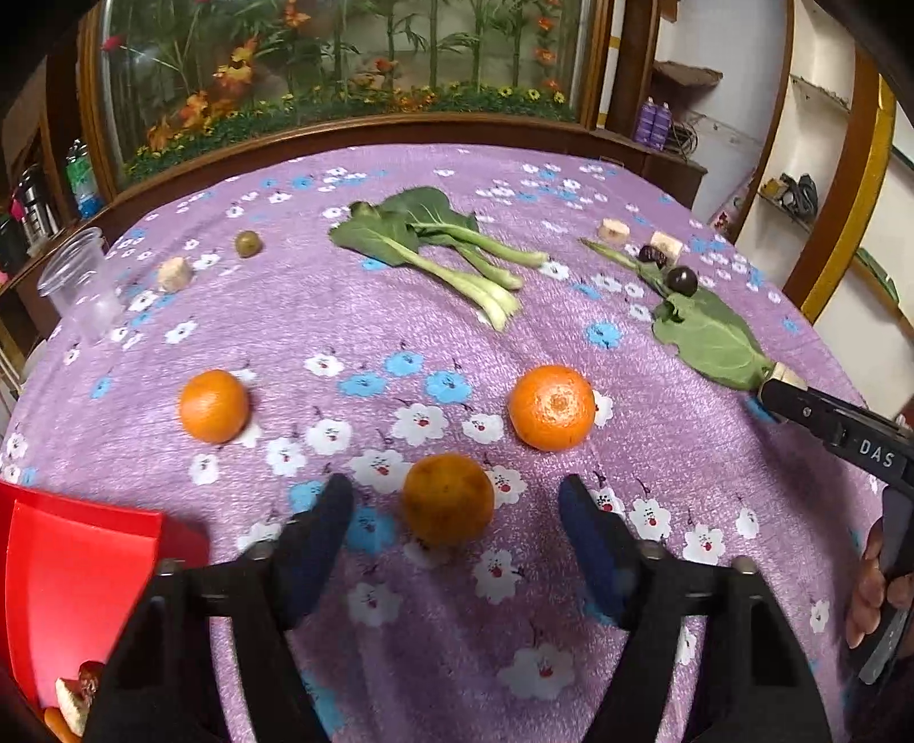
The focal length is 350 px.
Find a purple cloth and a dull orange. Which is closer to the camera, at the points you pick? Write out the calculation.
Purple cloth: pixel (400, 320), depth ≈ 19.7 cm
Dull orange: pixel (447, 498), depth ≈ 10.9 cm
Compare the depths: 10.9 < 19.7
Closer to the camera: dull orange
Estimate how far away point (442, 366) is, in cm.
17.7
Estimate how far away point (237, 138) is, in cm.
74.5
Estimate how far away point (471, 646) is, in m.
0.10
